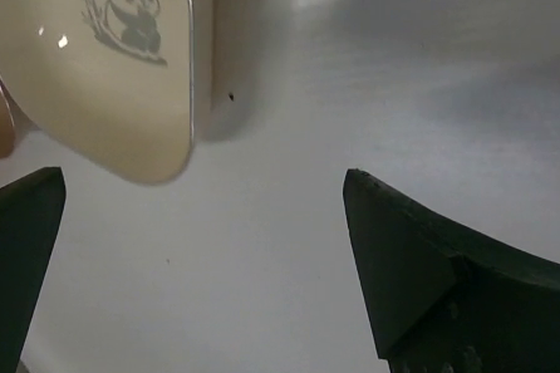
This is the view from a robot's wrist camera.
Q: In a straight line, how far is the cream plate at pixel (93, 6) from the fingertips?
A: Distance is 13.6 centimetres.
